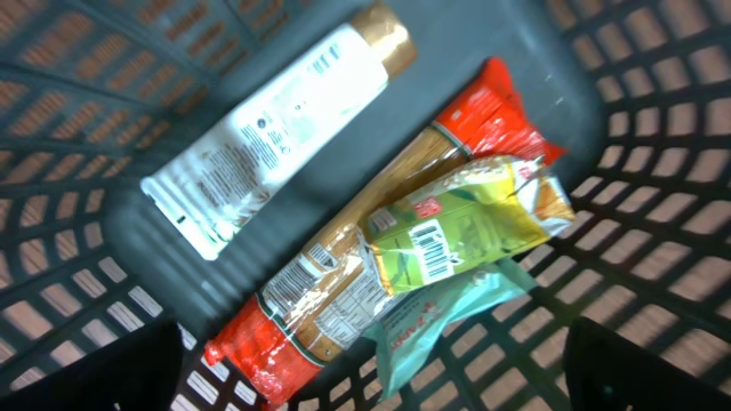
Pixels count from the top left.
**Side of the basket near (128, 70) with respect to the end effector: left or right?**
left

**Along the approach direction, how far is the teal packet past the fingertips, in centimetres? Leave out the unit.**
12.4

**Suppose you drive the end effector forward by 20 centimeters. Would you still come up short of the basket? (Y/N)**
N.

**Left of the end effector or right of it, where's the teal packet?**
right

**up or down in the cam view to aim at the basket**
up

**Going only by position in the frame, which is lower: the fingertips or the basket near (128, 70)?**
The fingertips.

